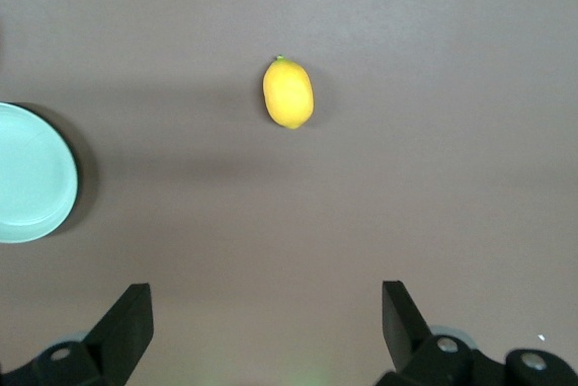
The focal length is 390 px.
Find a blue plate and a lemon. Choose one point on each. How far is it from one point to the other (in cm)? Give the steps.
Blue plate: at (22, 173), depth ≈ 53.6 cm
Lemon: at (285, 84), depth ≈ 46.7 cm
Difference across the image ≈ 38.2 cm
Depth difference = 53.6 − 46.7 = 6.9 cm
Total distance = √(difference across the image² + depth difference²) = √(38.2² + 6.9²) = 38.8 cm
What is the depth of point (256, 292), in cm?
60.2
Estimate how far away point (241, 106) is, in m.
0.530
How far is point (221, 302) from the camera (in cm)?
60.5
